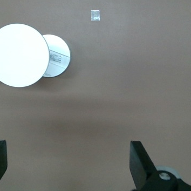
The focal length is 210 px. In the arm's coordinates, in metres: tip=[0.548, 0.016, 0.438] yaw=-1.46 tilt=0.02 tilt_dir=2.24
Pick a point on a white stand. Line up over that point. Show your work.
White stand: at (18, 55)
Where the gripper would land: (81, 73)
Error right in the image ≈ -0.109 m
Error up in the image ≈ 0.063 m
Image right, in the arm's axes = (cos(yaw), sin(yaw)) = (cos(-1.46), sin(-1.46)) = (0.111, -0.994)
Image up, in the arm's axes = (-sin(yaw), cos(yaw)) = (0.994, 0.111)
Move = error right × image right + error up × image up = -0.109 × (0.111, -0.994) + 0.063 × (0.994, 0.111) = (0.051, 0.115) m
Goal = tip + move = (0.548, 0.016) + (0.051, 0.115) = (0.599, 0.131) m
Distance to move = √(0.051² + 0.115²) = 0.126 m
Lined up before moving (within 0.02 m)? 0.126 ≥ 0.02, so no
